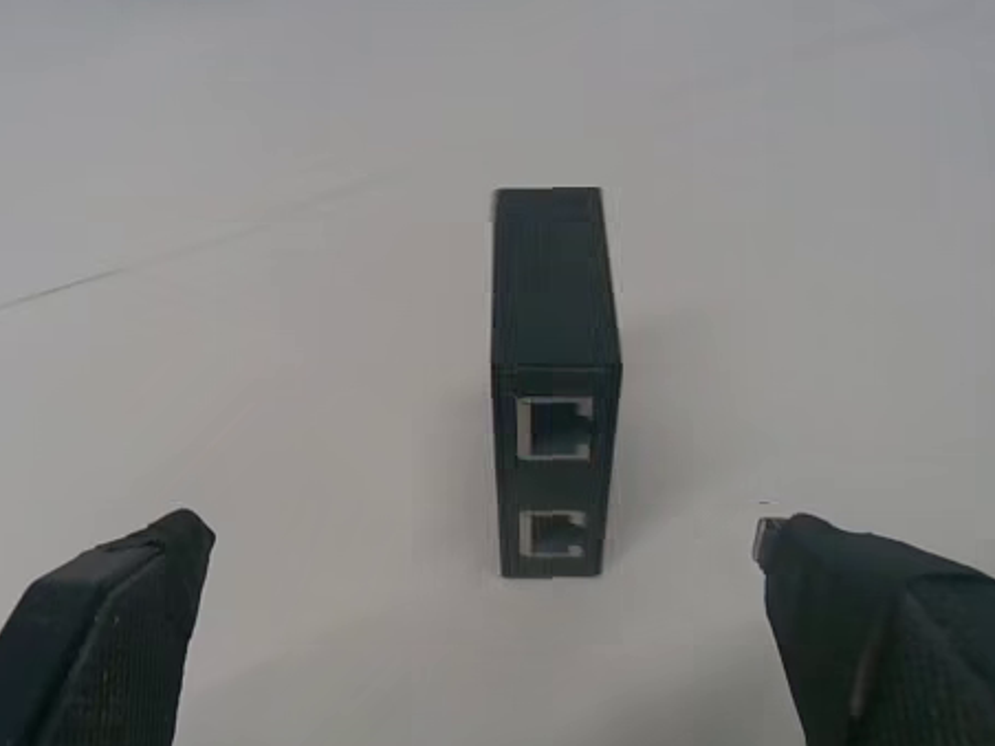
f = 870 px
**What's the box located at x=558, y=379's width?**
1.9cm.

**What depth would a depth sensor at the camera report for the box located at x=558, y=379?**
12.5cm.

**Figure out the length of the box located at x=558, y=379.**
6.8cm.

